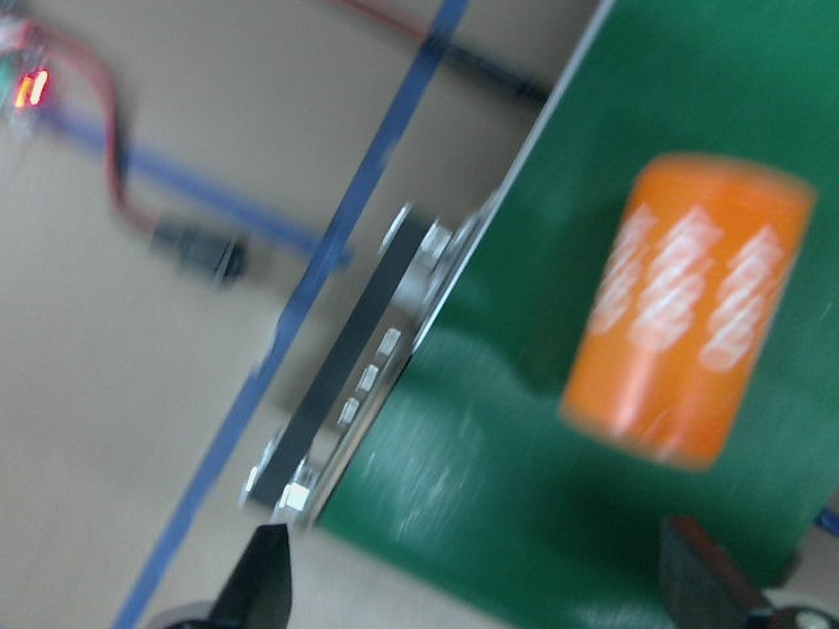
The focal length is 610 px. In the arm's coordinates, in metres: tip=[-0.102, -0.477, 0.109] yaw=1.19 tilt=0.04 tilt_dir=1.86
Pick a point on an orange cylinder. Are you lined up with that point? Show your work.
Orange cylinder: pixel (712, 226)
Spot straight below the gripper: (457, 477)
Error right in the picture ≈ 0.068 m
Error up in the picture ≈ 0.079 m
Picture right, in the arm's axes = (cos(yaw), sin(yaw)) = (cos(1.19), sin(1.19)) = (0.372, 0.928)
Picture up, in the arm's axes = (-sin(yaw), cos(yaw)) = (-0.928, 0.372)
Move = error right × picture right + error up × picture up = 0.068 × (0.372, 0.928) + 0.079 × (-0.928, 0.372) = (-0.048, 0.092) m
New position = tip + move = (-0.102, -0.477) + (-0.048, 0.092) = (-0.150, -0.385) m
Length of the move = √((-0.048)² + 0.092²) = 0.104 m
Lined up (within 0.02 m)? 0.104 ≥ 0.02, so no
